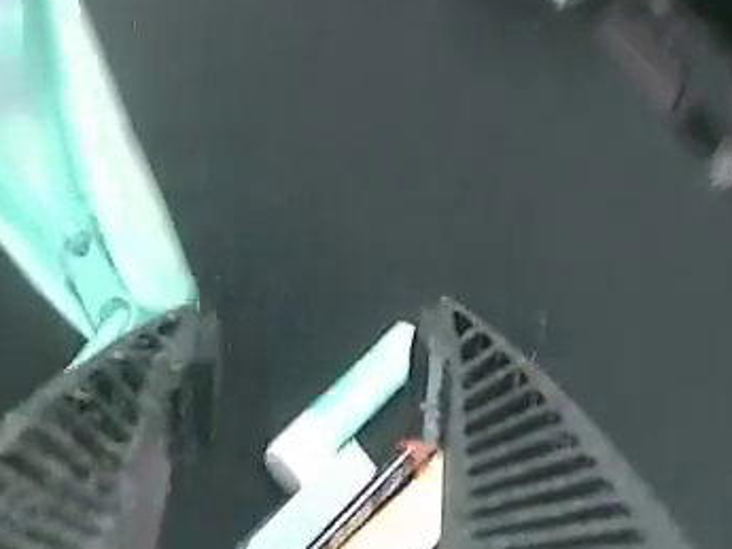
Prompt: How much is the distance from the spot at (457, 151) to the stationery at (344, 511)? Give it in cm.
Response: 18.7 cm

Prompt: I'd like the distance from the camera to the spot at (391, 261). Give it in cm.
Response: 43.8 cm

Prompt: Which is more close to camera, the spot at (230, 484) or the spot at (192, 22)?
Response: The spot at (230, 484)

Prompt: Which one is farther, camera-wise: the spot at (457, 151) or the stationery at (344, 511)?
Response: The spot at (457, 151)

